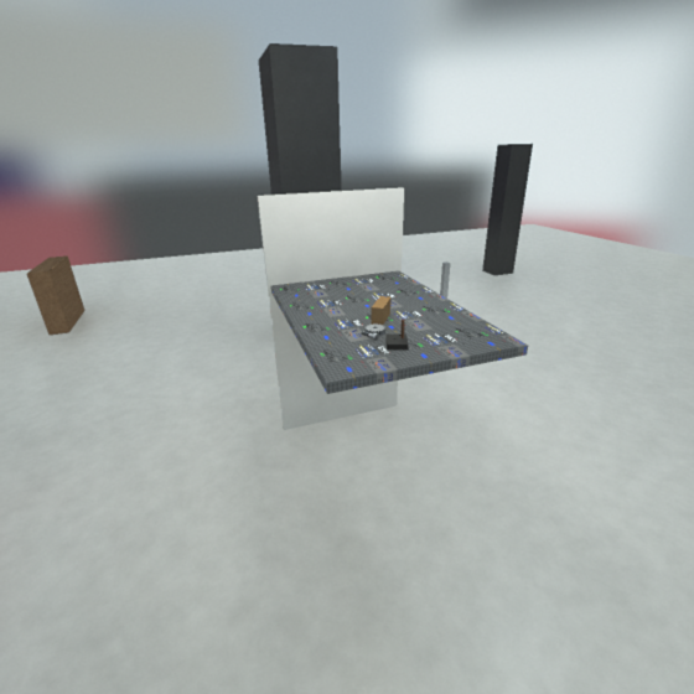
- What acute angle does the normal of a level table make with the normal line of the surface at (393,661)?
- 0 deg
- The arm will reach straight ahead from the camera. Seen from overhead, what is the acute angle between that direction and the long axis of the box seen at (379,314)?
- 19 deg
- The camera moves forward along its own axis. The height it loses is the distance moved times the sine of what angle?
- 26 deg
